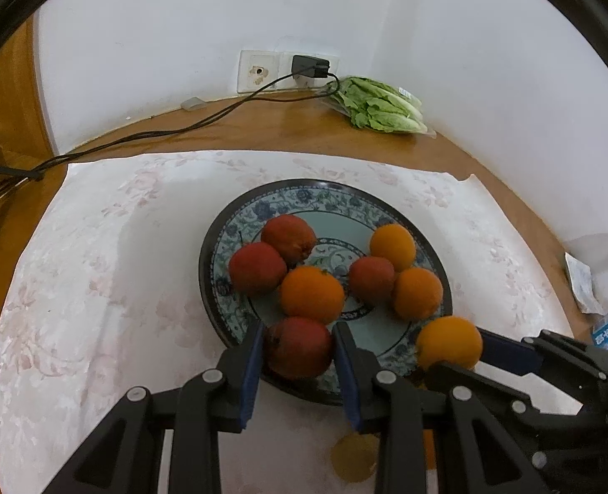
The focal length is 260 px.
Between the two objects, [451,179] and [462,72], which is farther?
[462,72]

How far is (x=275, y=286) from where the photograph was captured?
0.140 meters

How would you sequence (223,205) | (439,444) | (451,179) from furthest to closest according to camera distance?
(451,179), (223,205), (439,444)

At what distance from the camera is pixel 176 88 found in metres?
0.318

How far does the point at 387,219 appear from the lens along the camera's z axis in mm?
215

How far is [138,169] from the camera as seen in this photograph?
0.217 meters

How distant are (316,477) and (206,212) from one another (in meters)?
0.196

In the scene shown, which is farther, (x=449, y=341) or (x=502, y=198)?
(x=502, y=198)

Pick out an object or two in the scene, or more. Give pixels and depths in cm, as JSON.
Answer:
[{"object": "red fruit", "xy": [298, 347], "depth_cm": 10.3}]

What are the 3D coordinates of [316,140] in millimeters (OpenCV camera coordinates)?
(18, -147, 332)

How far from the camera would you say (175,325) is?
0.131 meters

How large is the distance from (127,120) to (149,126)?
4.9cm

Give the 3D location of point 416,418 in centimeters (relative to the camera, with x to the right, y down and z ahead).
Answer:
(3.2, 4.7, 5.5)

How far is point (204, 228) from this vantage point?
7.20 inches

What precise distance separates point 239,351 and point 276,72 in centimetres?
50.7

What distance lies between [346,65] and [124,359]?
698 mm

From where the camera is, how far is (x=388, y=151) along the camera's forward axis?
36.6 cm

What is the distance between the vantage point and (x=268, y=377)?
107 mm
